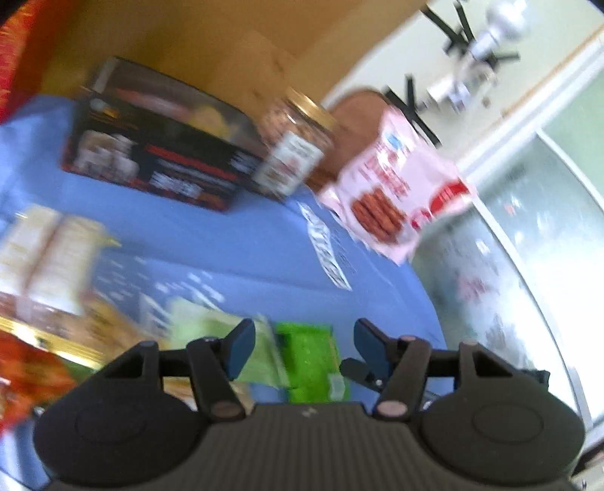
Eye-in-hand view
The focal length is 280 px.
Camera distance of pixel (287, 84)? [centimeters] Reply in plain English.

From the lens, pixel (287, 84) is about 36.0 cm away.

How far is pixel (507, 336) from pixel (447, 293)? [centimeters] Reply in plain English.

The straight-line distance between pixel (507, 336) and pixel (447, 293) is 18.8 cm.

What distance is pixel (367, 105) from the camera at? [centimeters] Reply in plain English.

The estimated depth of pixel (367, 105) from the camera is 41.8 cm.

